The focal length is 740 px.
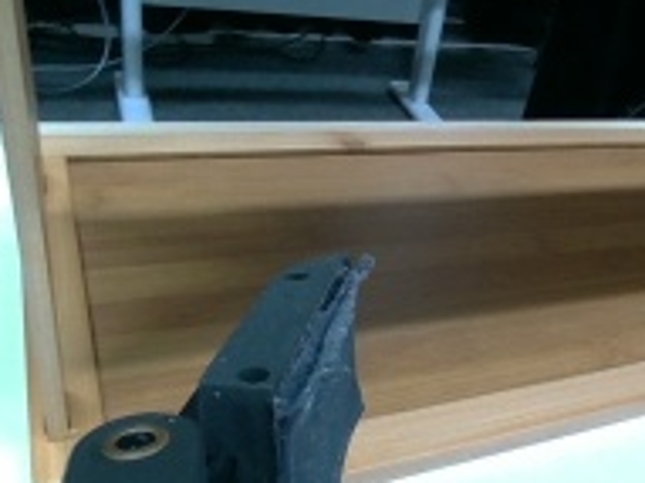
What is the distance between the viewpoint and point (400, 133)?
1.433 feet

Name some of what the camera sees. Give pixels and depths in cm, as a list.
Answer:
- rack post [15, 126]: 17.7 cm
- bottom shelf [464, 251]: 34.3 cm

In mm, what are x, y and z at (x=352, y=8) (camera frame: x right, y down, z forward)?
(85, -592, 1914)

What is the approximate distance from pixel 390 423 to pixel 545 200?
0.199 m

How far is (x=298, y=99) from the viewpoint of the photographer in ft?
6.836

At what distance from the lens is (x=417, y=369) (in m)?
0.273

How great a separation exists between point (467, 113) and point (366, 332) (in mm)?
1975

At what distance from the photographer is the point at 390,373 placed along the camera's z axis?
270 mm

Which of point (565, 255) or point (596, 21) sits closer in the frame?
point (565, 255)

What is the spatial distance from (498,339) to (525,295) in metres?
0.037

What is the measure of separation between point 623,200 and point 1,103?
1.098 ft

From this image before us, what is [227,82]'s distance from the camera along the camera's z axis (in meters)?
2.097

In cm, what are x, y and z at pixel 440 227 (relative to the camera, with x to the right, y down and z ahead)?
(5.9, -0.7, 35.9)

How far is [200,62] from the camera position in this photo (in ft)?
7.166

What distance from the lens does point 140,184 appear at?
0.360 metres

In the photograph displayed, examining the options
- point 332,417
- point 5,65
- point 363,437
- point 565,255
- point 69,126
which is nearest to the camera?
point 332,417

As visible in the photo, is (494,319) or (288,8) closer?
(494,319)

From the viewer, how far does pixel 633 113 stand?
160.9 cm
